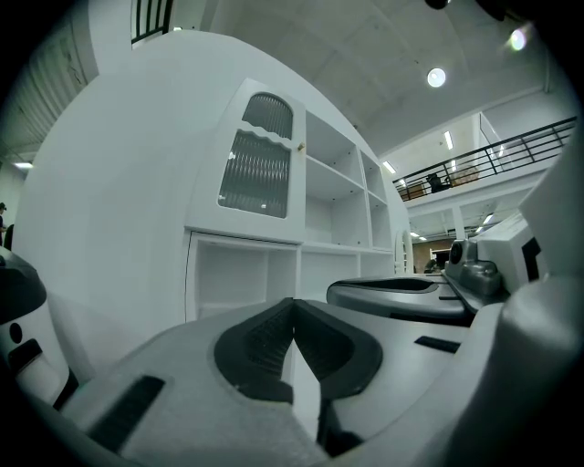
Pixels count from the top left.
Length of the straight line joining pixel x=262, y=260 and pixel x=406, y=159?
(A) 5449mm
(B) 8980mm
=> (A)
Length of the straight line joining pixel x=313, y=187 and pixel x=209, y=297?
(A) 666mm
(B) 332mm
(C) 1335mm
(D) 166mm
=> (A)
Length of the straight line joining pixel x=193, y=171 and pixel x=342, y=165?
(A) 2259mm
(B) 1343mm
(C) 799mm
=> (C)
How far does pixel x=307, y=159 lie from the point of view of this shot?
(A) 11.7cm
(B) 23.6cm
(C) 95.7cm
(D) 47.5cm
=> (D)
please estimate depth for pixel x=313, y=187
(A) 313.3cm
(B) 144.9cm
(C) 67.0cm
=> (C)
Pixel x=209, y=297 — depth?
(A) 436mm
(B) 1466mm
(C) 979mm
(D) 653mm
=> (A)
